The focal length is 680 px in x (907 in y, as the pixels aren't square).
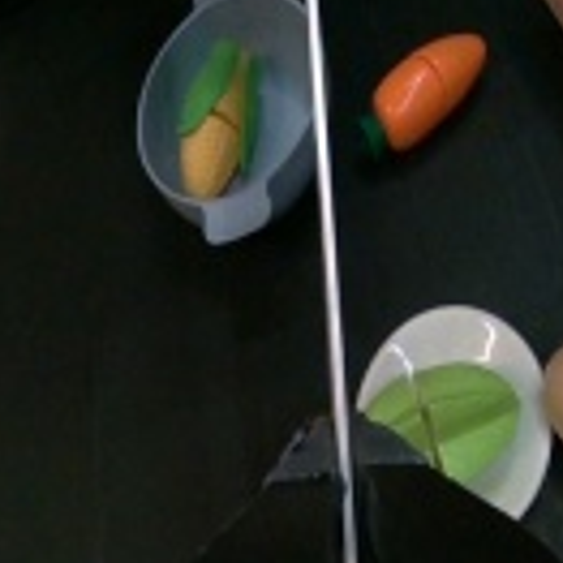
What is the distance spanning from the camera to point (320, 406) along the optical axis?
34.8 centimetres

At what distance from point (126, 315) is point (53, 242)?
0.295ft

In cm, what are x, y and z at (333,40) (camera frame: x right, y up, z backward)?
(3.4, 11.6, -44.8)

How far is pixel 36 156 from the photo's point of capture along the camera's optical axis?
1.722 ft

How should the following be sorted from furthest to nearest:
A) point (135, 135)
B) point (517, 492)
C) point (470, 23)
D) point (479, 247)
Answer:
point (135, 135) → point (470, 23) → point (479, 247) → point (517, 492)

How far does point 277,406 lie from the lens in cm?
35.8

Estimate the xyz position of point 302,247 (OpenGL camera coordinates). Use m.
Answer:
(0.013, 0.014, -0.394)

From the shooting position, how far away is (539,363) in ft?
1.020

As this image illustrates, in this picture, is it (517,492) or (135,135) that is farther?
(135,135)

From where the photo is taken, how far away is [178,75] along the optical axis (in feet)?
1.379

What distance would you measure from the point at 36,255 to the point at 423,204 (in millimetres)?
272

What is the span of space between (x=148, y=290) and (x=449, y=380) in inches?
8.09

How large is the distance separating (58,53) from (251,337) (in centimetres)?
29.6

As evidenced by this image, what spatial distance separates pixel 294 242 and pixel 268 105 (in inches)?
2.63

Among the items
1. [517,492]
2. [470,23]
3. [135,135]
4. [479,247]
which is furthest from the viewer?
[135,135]

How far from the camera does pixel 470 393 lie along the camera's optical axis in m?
0.293

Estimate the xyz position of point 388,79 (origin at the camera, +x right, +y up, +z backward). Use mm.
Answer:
(58, 81, -372)

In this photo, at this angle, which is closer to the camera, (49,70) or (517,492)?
(517,492)

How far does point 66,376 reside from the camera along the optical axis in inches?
16.71

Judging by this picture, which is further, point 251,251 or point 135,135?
point 135,135

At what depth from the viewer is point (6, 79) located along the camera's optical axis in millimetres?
582

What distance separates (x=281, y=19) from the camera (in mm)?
404

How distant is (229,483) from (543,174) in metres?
0.205
